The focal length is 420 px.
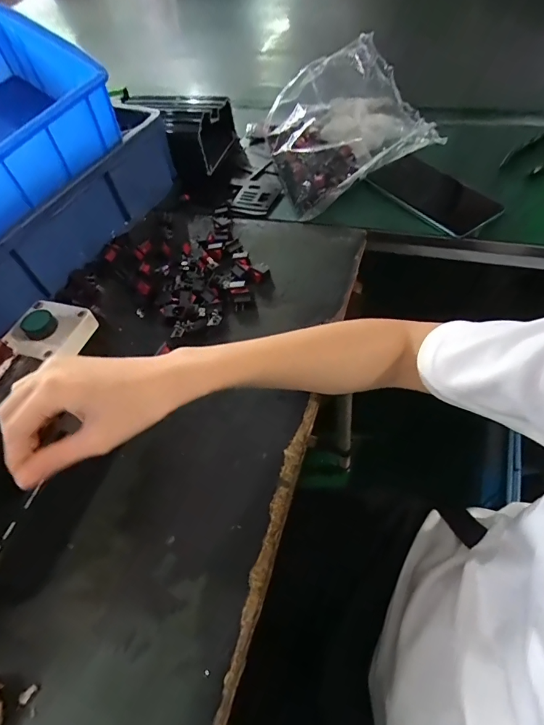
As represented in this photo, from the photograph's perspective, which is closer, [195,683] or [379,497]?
[195,683]

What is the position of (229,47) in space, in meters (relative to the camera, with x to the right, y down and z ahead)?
(-0.118, -0.866, 1.141)

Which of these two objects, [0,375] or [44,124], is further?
[44,124]

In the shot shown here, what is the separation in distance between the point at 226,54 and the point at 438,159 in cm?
94.7

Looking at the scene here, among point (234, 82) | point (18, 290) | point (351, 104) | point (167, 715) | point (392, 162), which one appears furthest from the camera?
point (234, 82)

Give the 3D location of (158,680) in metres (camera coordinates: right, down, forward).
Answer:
(-0.074, 0.207, 0.270)

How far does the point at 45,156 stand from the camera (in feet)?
1.380

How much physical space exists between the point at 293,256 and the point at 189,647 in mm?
376

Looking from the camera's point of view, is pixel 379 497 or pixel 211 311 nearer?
pixel 211 311

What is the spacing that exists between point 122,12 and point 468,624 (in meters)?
1.735

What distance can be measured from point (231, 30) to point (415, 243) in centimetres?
99.1

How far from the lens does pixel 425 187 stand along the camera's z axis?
0.530 meters

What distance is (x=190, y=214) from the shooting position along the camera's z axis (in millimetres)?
544

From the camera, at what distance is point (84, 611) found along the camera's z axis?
0.298 m

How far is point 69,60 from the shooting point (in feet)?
1.424

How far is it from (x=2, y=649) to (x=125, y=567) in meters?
0.093

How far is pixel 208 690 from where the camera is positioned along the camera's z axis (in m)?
0.264

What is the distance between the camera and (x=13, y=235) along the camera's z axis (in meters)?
0.419

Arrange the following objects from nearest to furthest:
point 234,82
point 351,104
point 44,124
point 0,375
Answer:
point 0,375 < point 44,124 < point 351,104 < point 234,82

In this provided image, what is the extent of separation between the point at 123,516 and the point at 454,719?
0.964 ft

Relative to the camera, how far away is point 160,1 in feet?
3.964

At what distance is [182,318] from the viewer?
1.434 ft

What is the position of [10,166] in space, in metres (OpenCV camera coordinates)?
(-0.250, -0.188, 0.397)
